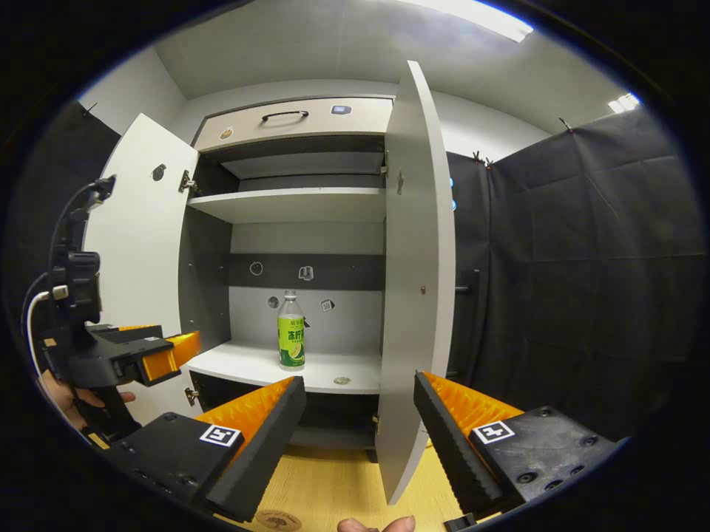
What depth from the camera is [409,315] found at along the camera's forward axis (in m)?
0.260

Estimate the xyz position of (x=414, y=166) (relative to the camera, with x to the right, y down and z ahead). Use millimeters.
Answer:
(68, -130, 244)

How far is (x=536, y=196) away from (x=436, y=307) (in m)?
1.084

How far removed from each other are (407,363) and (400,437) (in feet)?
0.408

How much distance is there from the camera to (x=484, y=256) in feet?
3.576

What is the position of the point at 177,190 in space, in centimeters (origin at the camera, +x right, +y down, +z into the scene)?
(-40.0, -19.7, 39.7)

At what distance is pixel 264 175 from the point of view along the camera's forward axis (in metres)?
0.711

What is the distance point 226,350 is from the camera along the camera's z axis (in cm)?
58.9

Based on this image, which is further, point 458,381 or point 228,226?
point 458,381

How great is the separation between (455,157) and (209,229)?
4.271 feet

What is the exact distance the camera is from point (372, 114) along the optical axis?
1.493ft

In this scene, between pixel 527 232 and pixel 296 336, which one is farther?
pixel 527 232

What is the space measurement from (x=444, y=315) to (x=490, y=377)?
3.814 feet

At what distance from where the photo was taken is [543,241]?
0.788 meters

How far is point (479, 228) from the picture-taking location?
110.1 centimetres

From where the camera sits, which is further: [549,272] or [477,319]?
[477,319]

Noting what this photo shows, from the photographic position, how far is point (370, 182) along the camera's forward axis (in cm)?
73.5
